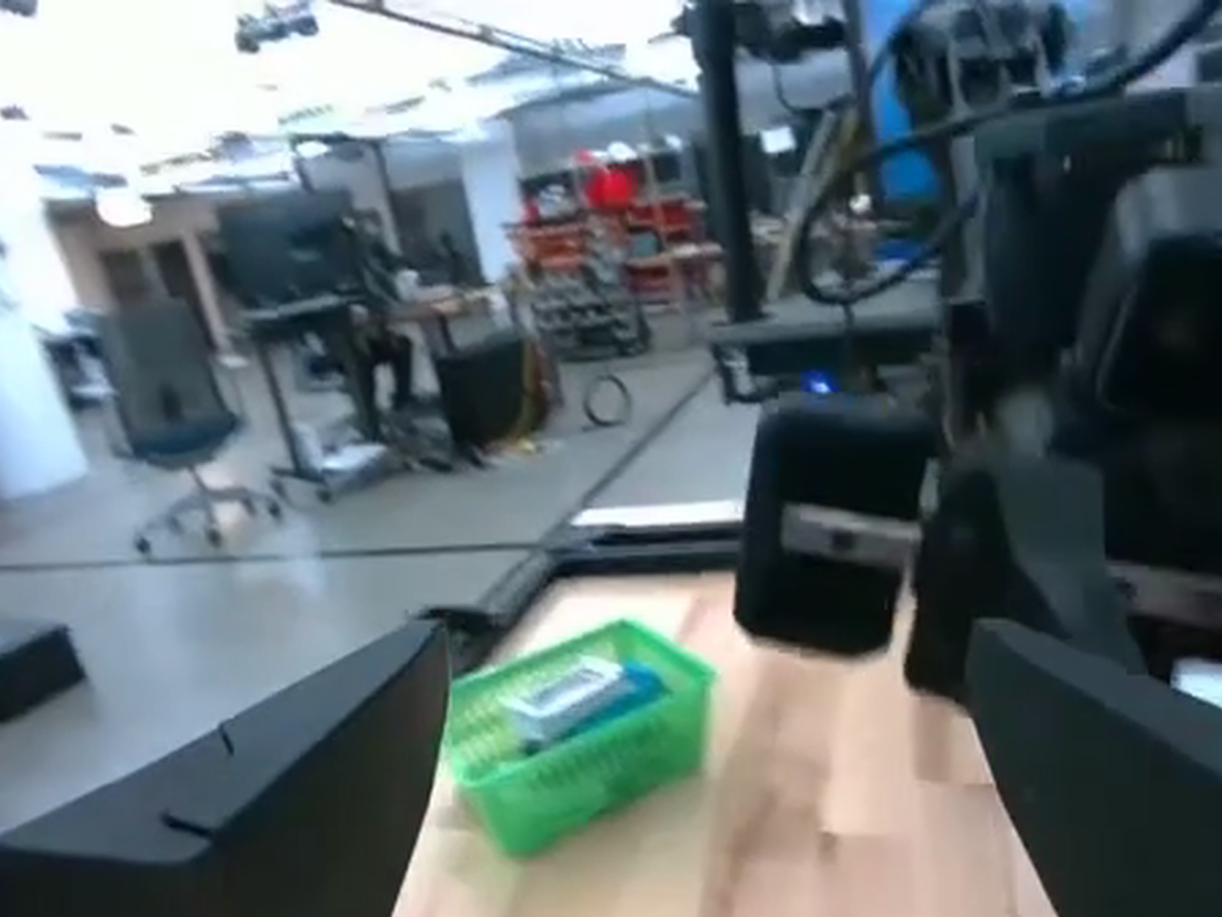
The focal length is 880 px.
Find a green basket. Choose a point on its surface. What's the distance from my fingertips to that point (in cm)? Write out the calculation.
Where the fingertips would meet: pixel (715, 651), depth ~ 11.0 cm
Green basket: pixel (537, 793), depth ~ 45.4 cm
Ahead = object depth - fingertip depth = 45.4 - 11.0 = 34.4 cm
Right of the fingertips ~ -6.0 cm
Down from the fingertips ~ 13.3 cm
Total distance = sqrt(ahead**2 + right**2 + down**2) = sqrt(34.4**2 + (-6.0)**2 + 13.3**2) = 37.4 cm
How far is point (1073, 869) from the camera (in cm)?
8.5
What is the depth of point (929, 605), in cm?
19.4
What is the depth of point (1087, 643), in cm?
15.3
